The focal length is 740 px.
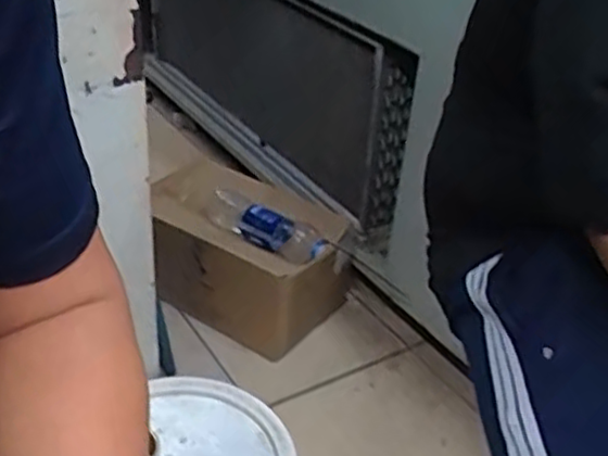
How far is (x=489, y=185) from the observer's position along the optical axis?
25.94 inches

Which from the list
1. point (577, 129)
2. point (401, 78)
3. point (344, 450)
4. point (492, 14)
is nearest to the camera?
point (577, 129)

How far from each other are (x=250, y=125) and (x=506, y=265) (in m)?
1.609

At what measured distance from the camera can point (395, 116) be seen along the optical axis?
1560 mm

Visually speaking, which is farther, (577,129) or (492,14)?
(492,14)

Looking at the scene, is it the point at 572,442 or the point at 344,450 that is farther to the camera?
the point at 344,450

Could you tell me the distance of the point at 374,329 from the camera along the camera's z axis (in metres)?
1.726

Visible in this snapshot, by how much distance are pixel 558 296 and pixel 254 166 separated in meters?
1.541

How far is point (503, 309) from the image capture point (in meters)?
0.610

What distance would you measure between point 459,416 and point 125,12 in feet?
3.383

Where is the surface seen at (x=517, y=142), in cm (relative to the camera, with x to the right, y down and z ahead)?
(17.4, -7.0, 61.3)

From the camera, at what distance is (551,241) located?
0.612 metres

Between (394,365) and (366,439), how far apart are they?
27.9 centimetres

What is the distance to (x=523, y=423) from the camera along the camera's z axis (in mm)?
555

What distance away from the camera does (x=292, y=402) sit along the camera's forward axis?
1.444 m

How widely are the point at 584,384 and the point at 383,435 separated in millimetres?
826

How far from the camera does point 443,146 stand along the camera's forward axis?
728mm

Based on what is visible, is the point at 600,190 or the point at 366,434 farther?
the point at 366,434

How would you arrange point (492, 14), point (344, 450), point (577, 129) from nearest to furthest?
point (577, 129) → point (492, 14) → point (344, 450)

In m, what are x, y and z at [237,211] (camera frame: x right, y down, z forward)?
(-0.154, -0.039, 1.691)

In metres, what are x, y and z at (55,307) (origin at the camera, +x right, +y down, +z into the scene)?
(-0.121, 0.039, 0.354)

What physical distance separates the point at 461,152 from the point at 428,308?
30.85 inches

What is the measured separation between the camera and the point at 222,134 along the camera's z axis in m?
2.241
